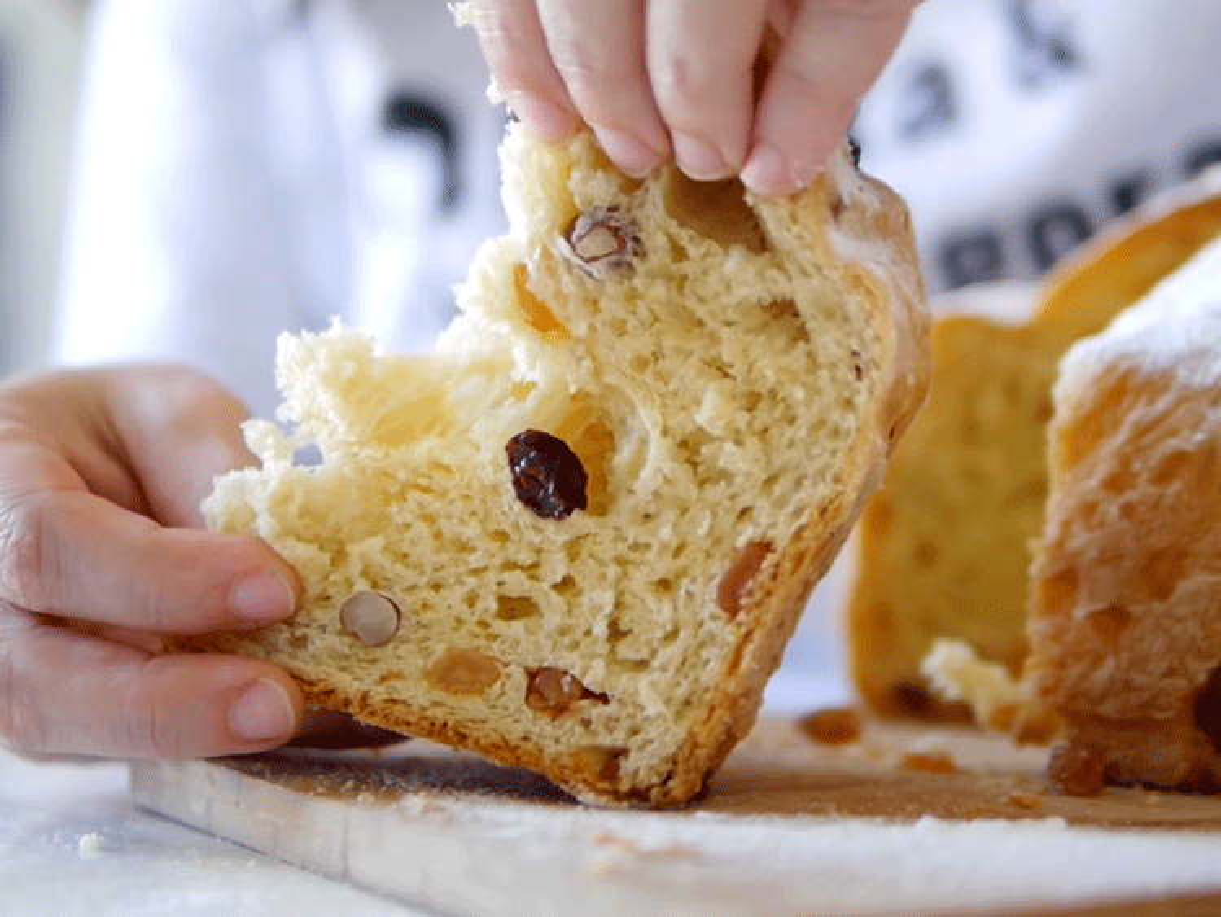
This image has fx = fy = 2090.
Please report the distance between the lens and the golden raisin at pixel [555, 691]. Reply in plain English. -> Its depth is about 0.313 m.
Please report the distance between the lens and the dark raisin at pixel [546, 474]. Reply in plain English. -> Its depth is about 0.306 m.
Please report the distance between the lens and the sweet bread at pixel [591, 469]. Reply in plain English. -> Its depth is about 0.314 m.
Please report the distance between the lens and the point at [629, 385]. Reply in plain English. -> Its depth is about 0.308 m.
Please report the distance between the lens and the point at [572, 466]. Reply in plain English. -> Its depth is about 0.307 m.
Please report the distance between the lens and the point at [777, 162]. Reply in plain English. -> Its depth is about 0.286 m.
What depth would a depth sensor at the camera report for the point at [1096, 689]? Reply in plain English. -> Somewhere near 0.354 m.
